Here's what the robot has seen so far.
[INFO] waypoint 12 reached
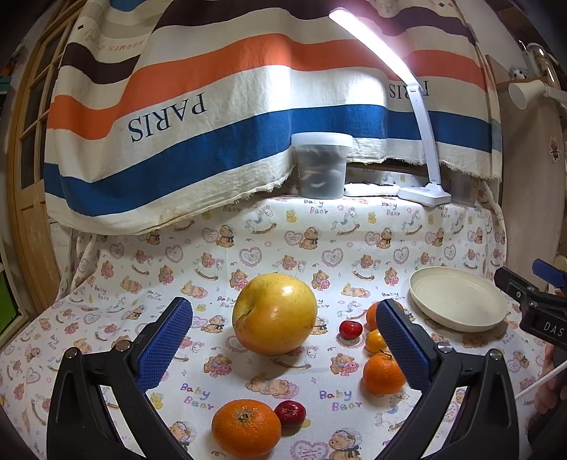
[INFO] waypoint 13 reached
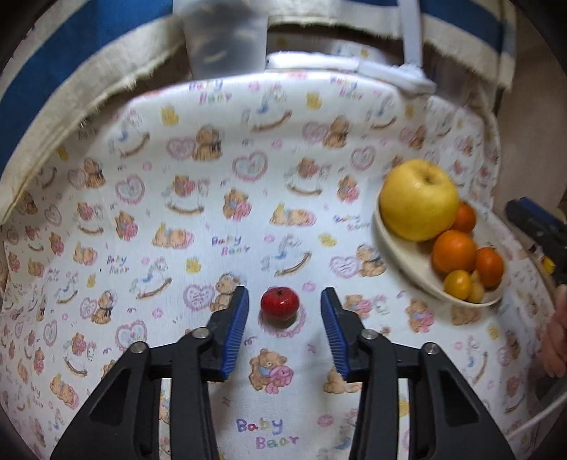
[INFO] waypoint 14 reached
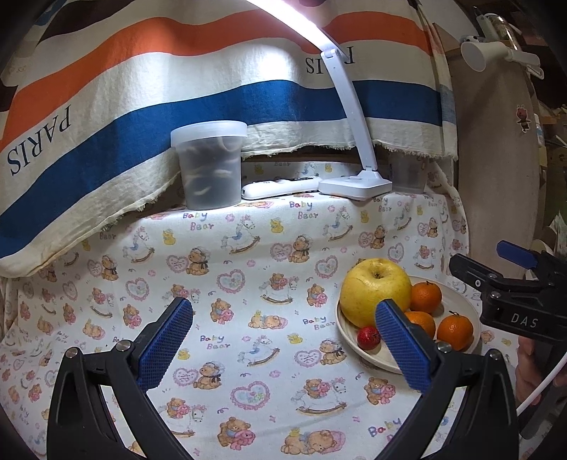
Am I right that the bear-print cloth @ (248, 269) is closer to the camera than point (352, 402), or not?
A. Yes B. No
B
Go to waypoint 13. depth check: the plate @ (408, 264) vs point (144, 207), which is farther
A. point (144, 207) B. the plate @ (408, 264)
A
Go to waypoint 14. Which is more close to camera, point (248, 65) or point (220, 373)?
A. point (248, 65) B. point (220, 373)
B
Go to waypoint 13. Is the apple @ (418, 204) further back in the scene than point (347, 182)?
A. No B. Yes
A
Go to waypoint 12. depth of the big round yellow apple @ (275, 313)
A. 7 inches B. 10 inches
A
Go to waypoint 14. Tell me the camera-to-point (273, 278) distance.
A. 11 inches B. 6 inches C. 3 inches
A
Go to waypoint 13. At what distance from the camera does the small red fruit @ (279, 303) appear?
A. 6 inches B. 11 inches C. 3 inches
A
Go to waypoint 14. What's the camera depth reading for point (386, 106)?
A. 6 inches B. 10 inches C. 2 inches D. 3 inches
B
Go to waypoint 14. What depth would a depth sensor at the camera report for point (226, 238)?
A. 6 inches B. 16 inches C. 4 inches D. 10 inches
D
